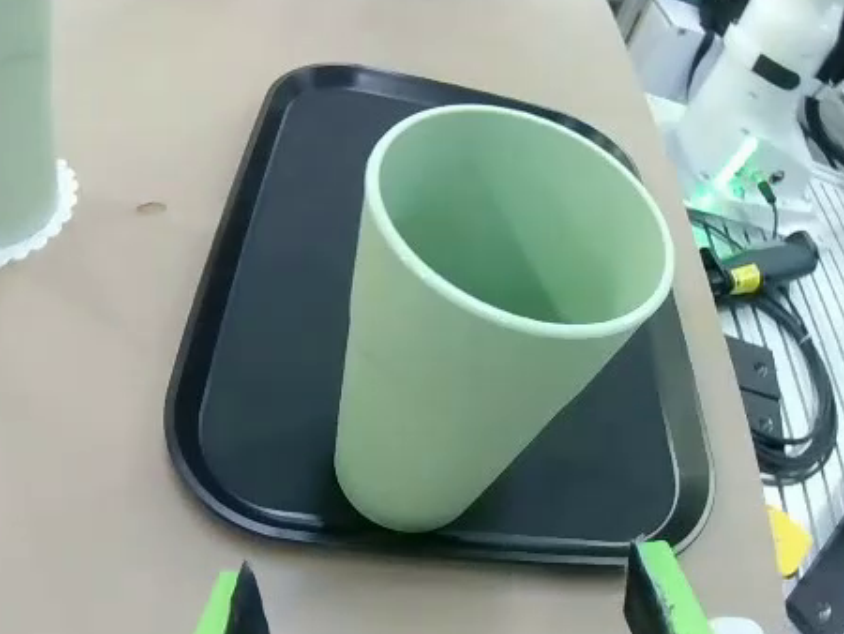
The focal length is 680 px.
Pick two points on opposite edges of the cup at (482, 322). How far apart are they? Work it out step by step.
True size ≈ 7.4 cm
Edges: (351, 307), (625, 340)
Size in pixels = √((625 - 351)² + (340 - 307)²) = 276 px
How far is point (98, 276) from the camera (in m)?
0.316
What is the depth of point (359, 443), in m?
0.235
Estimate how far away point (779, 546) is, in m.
0.475
